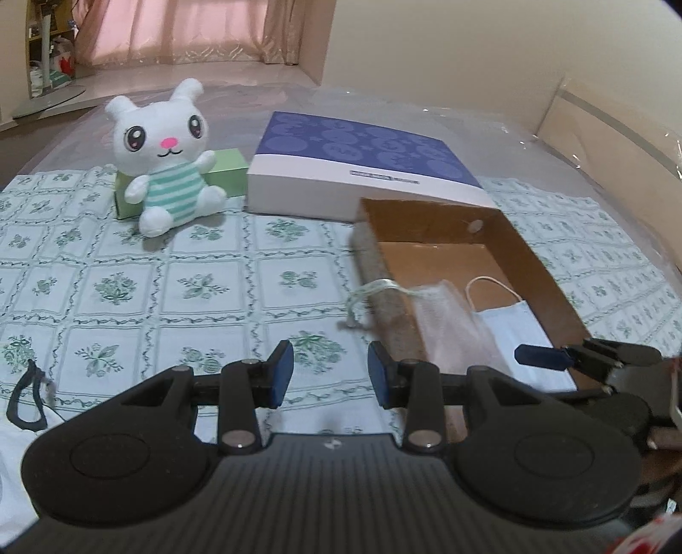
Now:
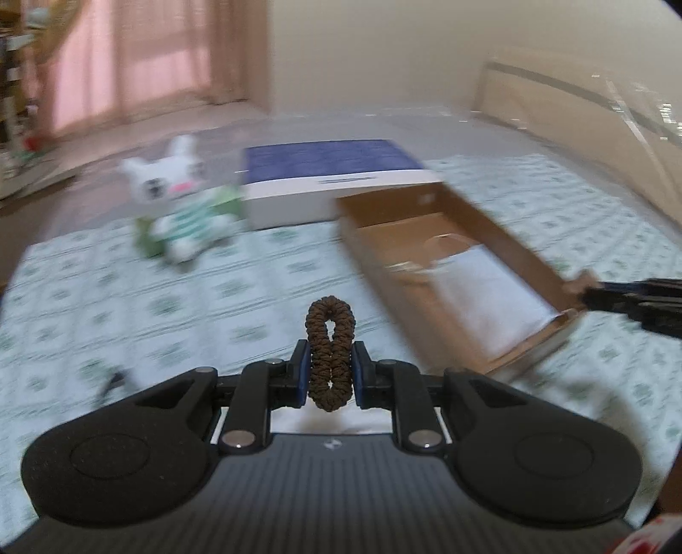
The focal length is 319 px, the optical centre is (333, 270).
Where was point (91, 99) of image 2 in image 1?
[136, 32]
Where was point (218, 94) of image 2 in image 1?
[269, 53]
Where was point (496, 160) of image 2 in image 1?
[551, 195]
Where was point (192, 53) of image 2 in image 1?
[251, 6]
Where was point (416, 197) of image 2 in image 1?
[461, 221]
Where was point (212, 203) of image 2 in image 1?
[204, 169]
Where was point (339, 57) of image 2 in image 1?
[405, 42]
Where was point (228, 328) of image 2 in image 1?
[177, 344]
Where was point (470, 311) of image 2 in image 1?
hidden
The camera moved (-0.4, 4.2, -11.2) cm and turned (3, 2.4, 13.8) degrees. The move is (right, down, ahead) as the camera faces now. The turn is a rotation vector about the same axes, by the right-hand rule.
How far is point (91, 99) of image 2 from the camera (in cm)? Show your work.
Same point in image 1: (136, 32)
Lens distortion: too large to triangulate
Depth by eye ≈ 127.4 cm
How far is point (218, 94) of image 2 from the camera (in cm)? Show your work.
Same point in image 1: (269, 53)
Lens distortion: too large to triangulate
Depth by eye ≈ 160.0 cm
